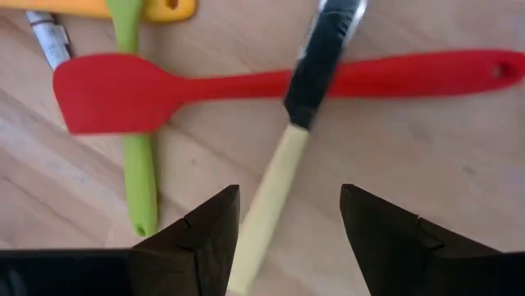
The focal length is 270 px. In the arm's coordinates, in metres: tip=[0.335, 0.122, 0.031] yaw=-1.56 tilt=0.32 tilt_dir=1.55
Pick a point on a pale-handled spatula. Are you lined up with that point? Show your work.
Pale-handled spatula: at (275, 176)
Going straight down, the gripper lands at: (304, 163)
Gap right in the picture ≈ -0.012 m
Gap up in the picture ≈ -0.004 m
Picture right, in the arm's axes = (cos(yaw), sin(yaw)) = (cos(-1.56), sin(-1.56)) = (0.011, -1.000)
Picture up, in the arm's axes = (-sin(yaw), cos(yaw)) = (1.000, 0.011)
Move = gap right × picture right + gap up × picture up = -0.012 × (0.011, -1.000) + (-0.004) × (1.000, 0.011) = (-0.004, 0.012) m
Target = tip + move = (0.335, 0.122) + (-0.004, 0.012) = (0.331, 0.134) m
Distance to move = √((-0.004)² + 0.012²) = 0.013 m
Lined up (within 0.02 m)? 0.013 < 0.02, so yes
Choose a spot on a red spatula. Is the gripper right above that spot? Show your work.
Red spatula: at (206, 85)
Going straight down, the gripper lands at: (304, 163)
Gap right in the picture ≈ -0.047 m
Gap up in the picture ≈ 0.040 m
Picture right, in the arm's axes = (cos(yaw), sin(yaw)) = (cos(-1.56), sin(-1.56)) = (0.011, -1.000)
Picture up, in the arm's axes = (-sin(yaw), cos(yaw)) = (1.000, 0.011)
Move = gap right × picture right + gap up × picture up = -0.047 × (0.011, -1.000) + 0.040 × (1.000, 0.011) = (0.039, 0.047) m
Target = tip + move = (0.335, 0.122) + (0.039, 0.047) = (0.374, 0.169) m
Distance to move = √(0.039² + 0.047²) = 0.061 m
Lined up (within 0.02 m)? 0.061 ≥ 0.02, so no
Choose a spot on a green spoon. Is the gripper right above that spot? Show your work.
Green spoon: at (135, 148)
Going straight down, the gripper lands at: (304, 163)
Gap right in the picture ≈ -0.094 m
Gap up in the picture ≈ 0.003 m
Picture right, in the arm's axes = (cos(yaw), sin(yaw)) = (cos(-1.56), sin(-1.56)) = (0.011, -1.000)
Picture up, in the arm's axes = (-sin(yaw), cos(yaw)) = (1.000, 0.011)
Move = gap right × picture right + gap up × picture up = -0.094 × (0.011, -1.000) + 0.003 × (1.000, 0.011) = (0.002, 0.094) m
Target = tip + move = (0.335, 0.122) + (0.002, 0.094) = (0.337, 0.216) m
Distance to move = √(0.002² + 0.094²) = 0.094 m
Lined up (within 0.02 m)? 0.094 ≥ 0.02, so no
